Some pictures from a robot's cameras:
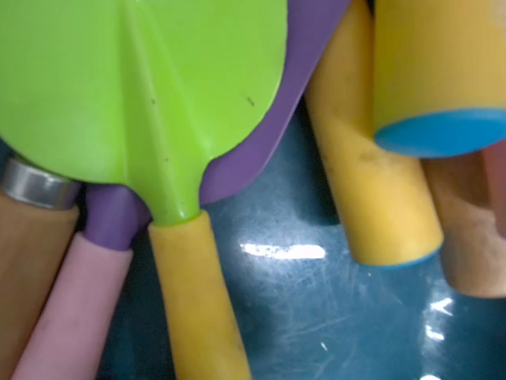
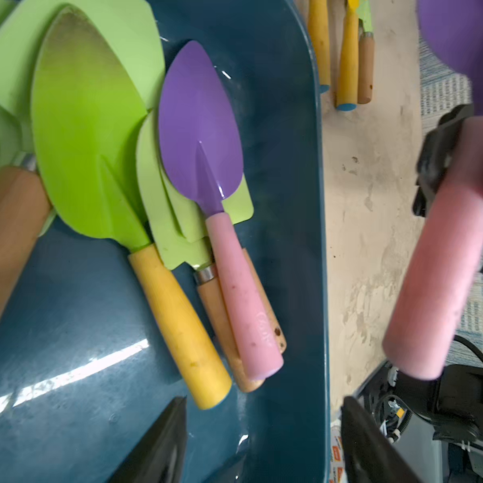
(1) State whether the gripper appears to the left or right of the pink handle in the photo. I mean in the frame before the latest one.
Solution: right
